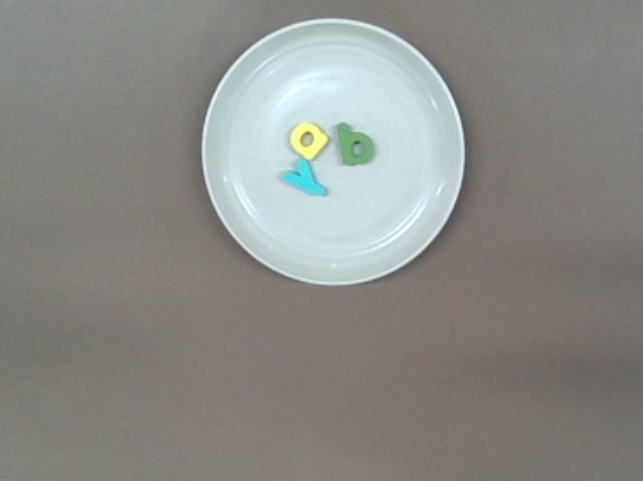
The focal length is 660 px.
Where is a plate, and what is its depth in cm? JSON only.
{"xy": [328, 217], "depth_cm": 53.0}
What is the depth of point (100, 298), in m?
0.560
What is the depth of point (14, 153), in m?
0.523
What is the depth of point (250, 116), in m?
0.505
